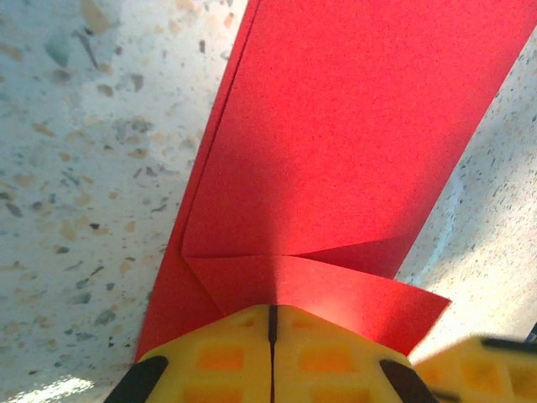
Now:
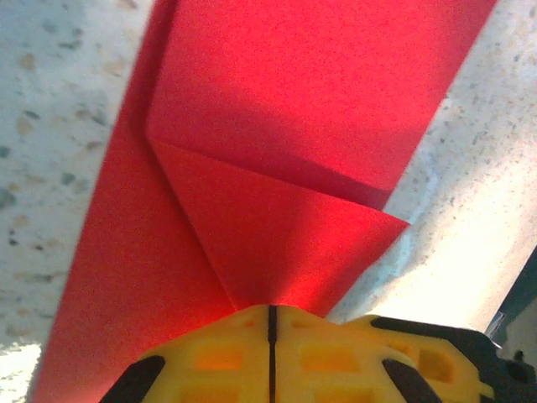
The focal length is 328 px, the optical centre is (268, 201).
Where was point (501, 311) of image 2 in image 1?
[532, 332]
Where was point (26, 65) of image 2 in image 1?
[129, 228]
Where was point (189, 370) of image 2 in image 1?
on the gripper
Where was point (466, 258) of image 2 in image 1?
[491, 292]
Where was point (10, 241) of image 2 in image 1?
[109, 344]
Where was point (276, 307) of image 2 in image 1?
on the gripper
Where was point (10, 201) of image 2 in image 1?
[111, 317]
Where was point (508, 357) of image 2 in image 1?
out of view
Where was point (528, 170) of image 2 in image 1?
out of view
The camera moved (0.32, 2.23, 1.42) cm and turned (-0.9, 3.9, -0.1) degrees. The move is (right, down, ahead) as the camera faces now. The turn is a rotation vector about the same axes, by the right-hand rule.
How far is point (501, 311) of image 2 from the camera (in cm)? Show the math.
In image 1: (532, 332)
Lens distortion: small
With the camera's turn undone = (532, 332) rotated by (0.9, -3.9, 0.1) degrees = (495, 320)
Disparity in y = 320 - 311 = 9 px, too small to triangulate
Depth: about 55.4 cm
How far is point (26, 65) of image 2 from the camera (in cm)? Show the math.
In image 1: (129, 228)
Lens distortion: small
With the camera's turn undone = (129, 228) rotated by (0.9, -3.9, 0.1) degrees = (102, 223)
Disparity in y = 223 - 65 = 158 px
Pixels from centre = 223 - 201 = 22 px
Depth = (focal length * move down - pixels from centre * move ahead) / disparity = (328 * 2.23 - 22 * 1.42) / 158 = (731.44 - 31.24) / 158 = 700.2 / 158 = 4.4 cm
